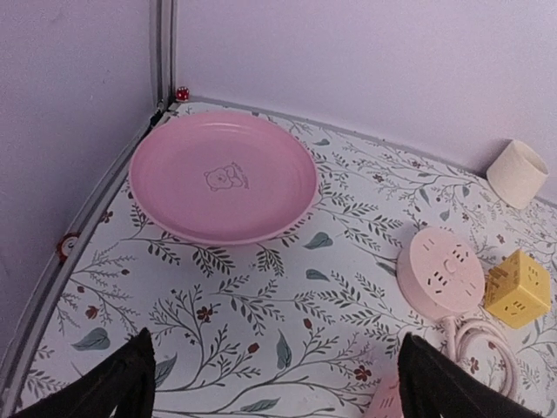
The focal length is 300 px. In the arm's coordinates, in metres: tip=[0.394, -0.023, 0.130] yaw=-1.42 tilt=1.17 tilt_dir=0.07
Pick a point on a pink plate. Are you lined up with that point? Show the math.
Pink plate: pixel (219, 178)
Where the gripper would land, going straight down: (244, 389)
Gap right in the picture ≈ -0.040 m
Gap up in the picture ≈ 0.208 m
Picture right, in the arm's axes = (cos(yaw), sin(yaw)) = (cos(-1.42), sin(-1.42)) = (0.150, -0.989)
Picture up, in the arm's axes = (-sin(yaw), cos(yaw)) = (0.989, 0.150)
Move = gap right · picture right + gap up · picture up = -0.040 · (0.150, -0.989) + 0.208 · (0.989, 0.150) = (0.200, 0.071) m
Goal = tip + move = (0.394, -0.023) + (0.200, 0.071) = (0.594, 0.048) m
Distance to move = √(0.200² + 0.071²) = 0.212 m
Lined up (within 0.02 m)? 0.212 ≥ 0.02, so no
